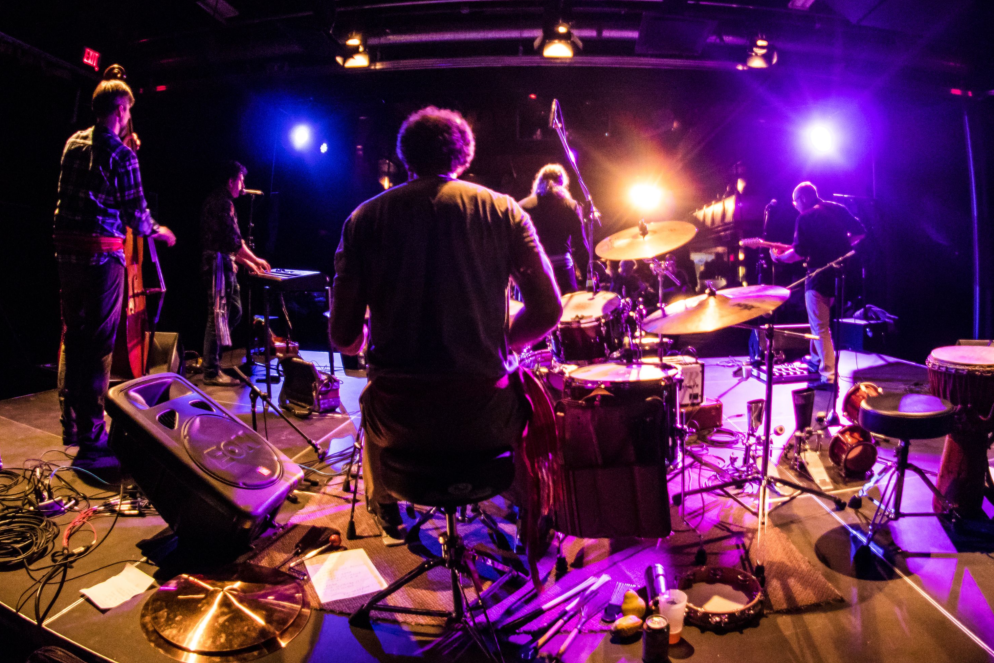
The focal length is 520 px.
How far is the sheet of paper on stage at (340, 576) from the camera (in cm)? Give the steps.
Endpoints: (312, 582), (375, 567)
Actual size: about 29.7 cm
Size in pixels = sqrt((375 - 312)^2 + (582 - 567)^2) = 65 px
Depth = focal length * actual size / size in pixels = 520 * 29.7 / 65 = 237.6 cm
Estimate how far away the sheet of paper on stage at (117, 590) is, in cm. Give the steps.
Endpoints: (92, 602), (145, 573)
Actual size: about 25.4 cm
Size in pixels = sqrt((145 - 92)^2 + (602 - 573)^2) = 60 px
Depth = focal length * actual size / size in pixels = 520 * 25.4 / 60 = 220.1 cm
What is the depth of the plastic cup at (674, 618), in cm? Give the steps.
Endpoints: (670, 589), (676, 643)
Actual size: about 20.1 cm
Size in pixels = sqrt((676 - 670)^2 + (643 - 589)^2) = 54 px
Depth = focal length * actual size / size in pixels = 520 * 20.1 / 54 = 193.6 cm
